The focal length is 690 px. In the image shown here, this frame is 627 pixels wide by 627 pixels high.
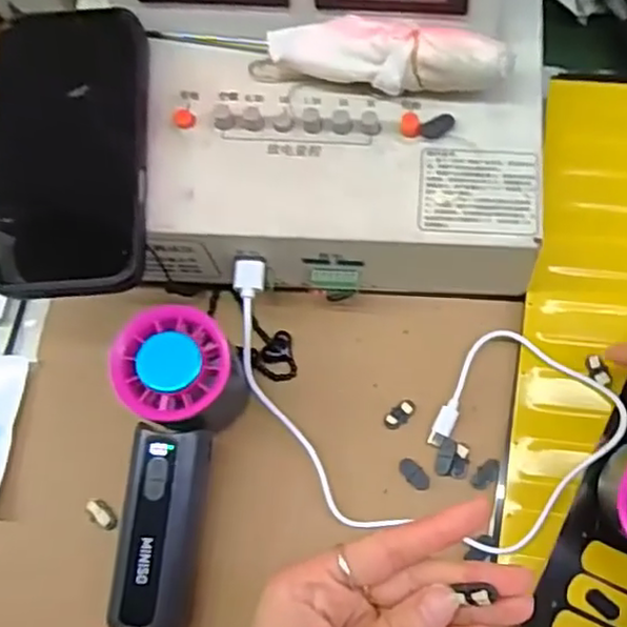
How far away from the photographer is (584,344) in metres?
0.362

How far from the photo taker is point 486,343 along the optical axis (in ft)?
1.237

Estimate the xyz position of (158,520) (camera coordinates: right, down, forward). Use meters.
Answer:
(-0.074, 0.101, 0.335)

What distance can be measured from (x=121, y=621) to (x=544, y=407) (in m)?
0.238

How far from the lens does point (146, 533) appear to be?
0.336 m

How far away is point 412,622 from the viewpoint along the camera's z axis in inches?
9.05

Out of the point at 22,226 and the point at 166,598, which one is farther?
the point at 22,226

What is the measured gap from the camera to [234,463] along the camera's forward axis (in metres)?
0.376

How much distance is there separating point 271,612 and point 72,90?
269 mm

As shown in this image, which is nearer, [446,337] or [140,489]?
[140,489]

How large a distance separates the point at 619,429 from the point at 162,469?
0.757ft

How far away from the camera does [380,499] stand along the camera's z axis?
0.355 meters

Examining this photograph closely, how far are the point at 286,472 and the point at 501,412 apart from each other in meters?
0.124

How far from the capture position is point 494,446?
0.358 meters

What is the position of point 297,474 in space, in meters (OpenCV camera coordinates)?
(-0.009, 0.091, 0.381)

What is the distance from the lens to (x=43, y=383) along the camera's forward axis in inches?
15.27

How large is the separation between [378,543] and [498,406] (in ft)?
0.497

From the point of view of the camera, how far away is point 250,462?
37.7 centimetres

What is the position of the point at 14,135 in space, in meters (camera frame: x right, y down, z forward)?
(-0.137, -0.080, 0.370)

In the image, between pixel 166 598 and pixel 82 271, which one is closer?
pixel 166 598

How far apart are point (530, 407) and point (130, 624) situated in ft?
0.751
